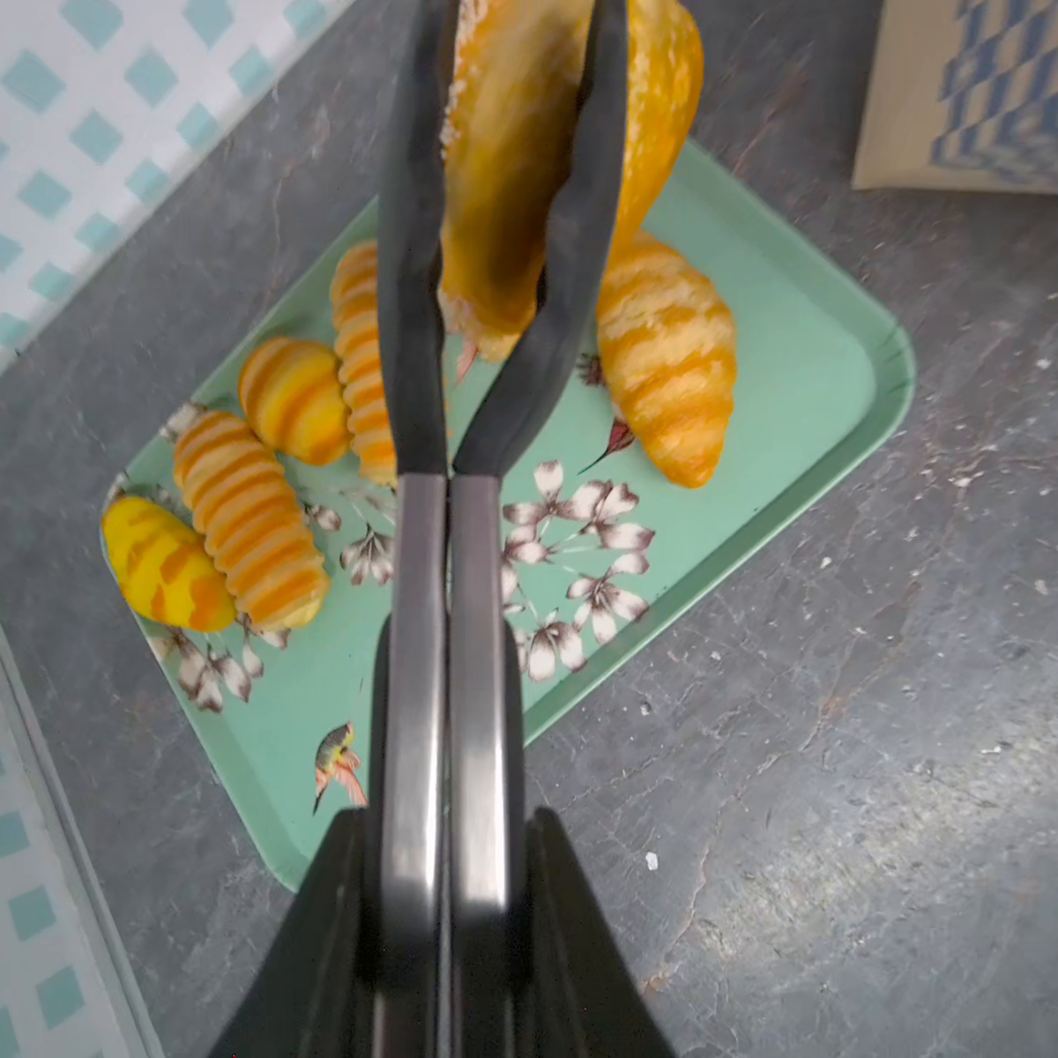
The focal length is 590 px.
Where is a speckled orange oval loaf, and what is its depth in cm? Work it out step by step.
Pixel: (231, 479)
Edges: (201, 415), (299, 626)
Apparent span = √((299 - 201)² + (626 - 415)²) = 233 px
Actual span ≈ 14.7 cm
Depth = focal length × actual span / apparent span = 590 × 14.7 / 233 = 37.2 cm
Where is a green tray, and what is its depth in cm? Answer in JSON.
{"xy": [824, 387], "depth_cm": 31.3}
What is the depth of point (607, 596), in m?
0.33
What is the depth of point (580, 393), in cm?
35.0
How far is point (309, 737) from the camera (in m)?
0.38
